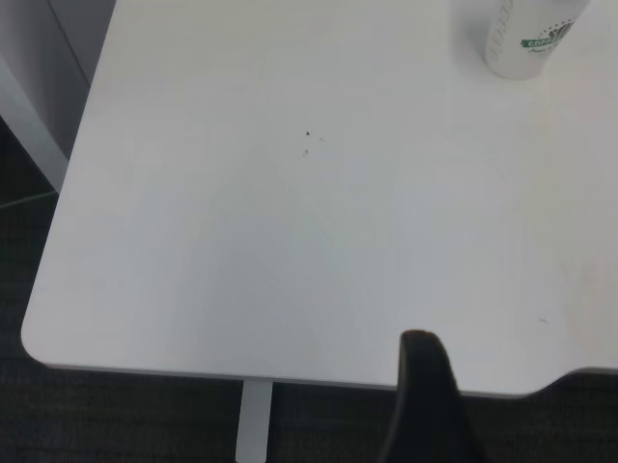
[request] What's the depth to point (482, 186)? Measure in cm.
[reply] Around 54.5 centimeters.
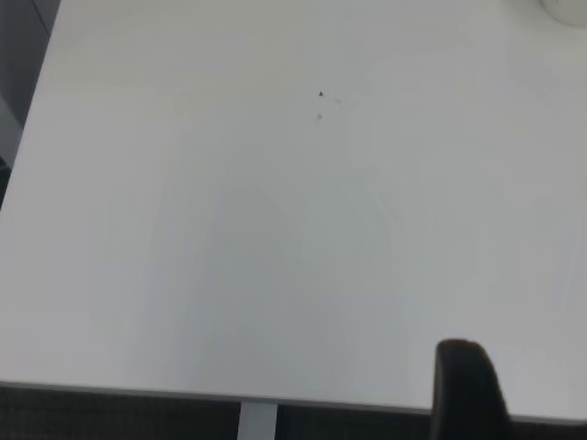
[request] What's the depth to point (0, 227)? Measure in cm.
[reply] Around 52.9 centimeters.
